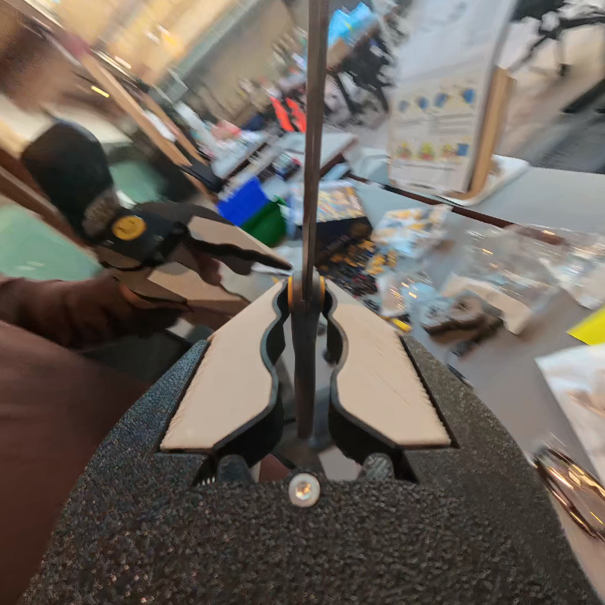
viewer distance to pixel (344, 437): 2.8 inches.
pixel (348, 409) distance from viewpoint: 2.8 inches.
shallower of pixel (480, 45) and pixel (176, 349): Pixel (480, 45).
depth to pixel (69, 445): 9.8 inches.
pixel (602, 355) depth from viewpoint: 11.7 inches.
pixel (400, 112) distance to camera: 29.6 inches.
